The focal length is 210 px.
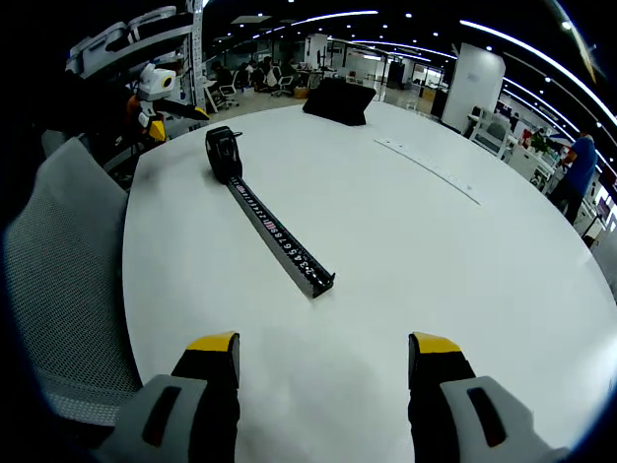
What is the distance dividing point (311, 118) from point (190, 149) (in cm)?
37.5

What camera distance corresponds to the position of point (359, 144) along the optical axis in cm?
45.4

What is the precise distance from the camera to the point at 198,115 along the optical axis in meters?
0.403

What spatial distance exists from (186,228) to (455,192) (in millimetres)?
480

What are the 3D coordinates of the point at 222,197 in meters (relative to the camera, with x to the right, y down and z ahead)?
(-0.135, -0.053, 0.305)

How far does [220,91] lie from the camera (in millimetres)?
3422

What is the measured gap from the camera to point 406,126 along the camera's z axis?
62.4 centimetres

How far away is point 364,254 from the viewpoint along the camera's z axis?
23.4cm

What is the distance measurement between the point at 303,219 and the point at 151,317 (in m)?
0.225

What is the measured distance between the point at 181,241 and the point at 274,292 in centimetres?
14.9

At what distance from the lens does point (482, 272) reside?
8.32 inches

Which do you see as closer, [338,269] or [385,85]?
[338,269]

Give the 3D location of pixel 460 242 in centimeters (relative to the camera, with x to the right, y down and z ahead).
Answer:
(22.3, 1.5, 24.8)

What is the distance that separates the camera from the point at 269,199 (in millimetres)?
300

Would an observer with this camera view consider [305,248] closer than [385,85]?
Yes

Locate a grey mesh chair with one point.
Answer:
[63, 293]

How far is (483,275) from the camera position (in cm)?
20.8

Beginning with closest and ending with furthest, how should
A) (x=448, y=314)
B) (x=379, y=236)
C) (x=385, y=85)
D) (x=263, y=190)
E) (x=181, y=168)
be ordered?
(x=448, y=314) → (x=379, y=236) → (x=263, y=190) → (x=181, y=168) → (x=385, y=85)
